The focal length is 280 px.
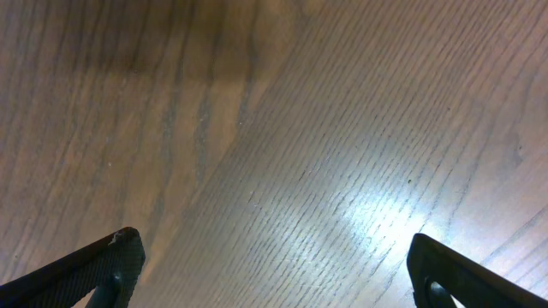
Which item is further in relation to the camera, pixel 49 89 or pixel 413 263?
pixel 49 89

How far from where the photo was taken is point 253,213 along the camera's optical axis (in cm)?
19.6

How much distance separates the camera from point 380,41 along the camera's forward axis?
0.170m

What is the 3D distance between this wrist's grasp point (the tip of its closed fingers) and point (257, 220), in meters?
0.104

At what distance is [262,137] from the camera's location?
183 mm

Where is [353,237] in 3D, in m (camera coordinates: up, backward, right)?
(-0.062, -0.204, 0.060)

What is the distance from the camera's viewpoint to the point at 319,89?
0.578 feet

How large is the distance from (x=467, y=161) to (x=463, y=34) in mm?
84

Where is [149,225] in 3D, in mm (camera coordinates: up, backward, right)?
(-51, -195, -86)

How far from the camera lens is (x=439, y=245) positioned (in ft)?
0.268

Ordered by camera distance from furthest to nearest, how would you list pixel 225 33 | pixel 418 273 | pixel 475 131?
pixel 475 131 → pixel 225 33 → pixel 418 273

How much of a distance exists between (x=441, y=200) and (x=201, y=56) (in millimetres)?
192

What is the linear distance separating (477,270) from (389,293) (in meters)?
0.179

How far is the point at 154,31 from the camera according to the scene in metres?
0.163

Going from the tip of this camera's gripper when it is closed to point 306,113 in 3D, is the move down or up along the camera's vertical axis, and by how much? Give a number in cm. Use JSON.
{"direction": "up", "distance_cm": 6.0}

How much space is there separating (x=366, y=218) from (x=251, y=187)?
0.087 meters

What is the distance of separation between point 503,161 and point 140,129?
248mm

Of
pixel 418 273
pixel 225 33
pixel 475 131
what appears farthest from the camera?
pixel 475 131

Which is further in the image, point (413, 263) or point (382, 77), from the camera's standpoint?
point (382, 77)

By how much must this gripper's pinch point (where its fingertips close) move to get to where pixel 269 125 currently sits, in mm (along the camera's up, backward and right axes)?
(53, -86, -1)

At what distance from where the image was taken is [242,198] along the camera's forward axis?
193mm

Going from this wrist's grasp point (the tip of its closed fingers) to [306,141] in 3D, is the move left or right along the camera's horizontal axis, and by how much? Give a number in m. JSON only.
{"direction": "right", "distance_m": 0.023}

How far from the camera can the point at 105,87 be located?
0.170 metres

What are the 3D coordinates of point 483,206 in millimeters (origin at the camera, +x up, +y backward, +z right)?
(-39, -202, 155)

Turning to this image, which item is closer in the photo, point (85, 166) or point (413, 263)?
point (413, 263)

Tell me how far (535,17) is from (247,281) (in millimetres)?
259

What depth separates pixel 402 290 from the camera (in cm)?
21.8
